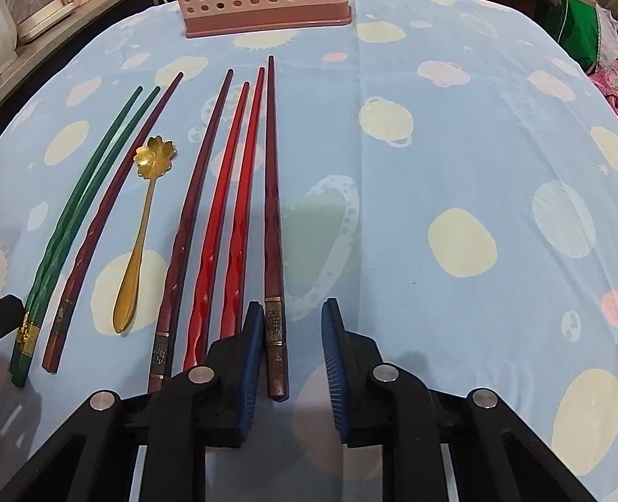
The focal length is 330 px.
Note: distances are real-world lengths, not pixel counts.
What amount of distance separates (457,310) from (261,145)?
134mm

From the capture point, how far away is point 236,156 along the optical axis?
0.176 m

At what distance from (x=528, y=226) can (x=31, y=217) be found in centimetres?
31.2

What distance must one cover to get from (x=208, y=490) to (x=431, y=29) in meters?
0.381

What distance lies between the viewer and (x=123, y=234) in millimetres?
157

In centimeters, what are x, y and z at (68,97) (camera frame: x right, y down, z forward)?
(-25.8, -16.2, 25.4)

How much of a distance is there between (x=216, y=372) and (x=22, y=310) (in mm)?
148

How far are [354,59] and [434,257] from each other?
0.176 metres

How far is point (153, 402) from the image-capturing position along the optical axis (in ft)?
0.213

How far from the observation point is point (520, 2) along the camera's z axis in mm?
530

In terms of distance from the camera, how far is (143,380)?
0.118 metres

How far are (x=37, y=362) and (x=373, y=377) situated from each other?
0.549ft

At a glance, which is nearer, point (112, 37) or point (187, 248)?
point (187, 248)

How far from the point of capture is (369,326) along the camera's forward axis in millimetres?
124

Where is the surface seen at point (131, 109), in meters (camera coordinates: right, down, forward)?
(-0.141, -0.111, 0.216)

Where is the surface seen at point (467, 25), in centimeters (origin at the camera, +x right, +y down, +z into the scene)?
(17.6, -24.0, 26.2)

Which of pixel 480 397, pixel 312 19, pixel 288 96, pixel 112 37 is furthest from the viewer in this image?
pixel 112 37

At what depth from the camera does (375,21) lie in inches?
10.45

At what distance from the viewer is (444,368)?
11.2 centimetres

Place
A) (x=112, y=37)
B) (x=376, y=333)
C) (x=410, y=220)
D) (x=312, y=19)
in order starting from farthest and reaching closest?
1. (x=112, y=37)
2. (x=312, y=19)
3. (x=410, y=220)
4. (x=376, y=333)

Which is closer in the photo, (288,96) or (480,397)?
(480,397)

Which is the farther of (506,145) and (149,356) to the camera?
(506,145)

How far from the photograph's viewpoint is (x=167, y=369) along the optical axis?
11.9cm
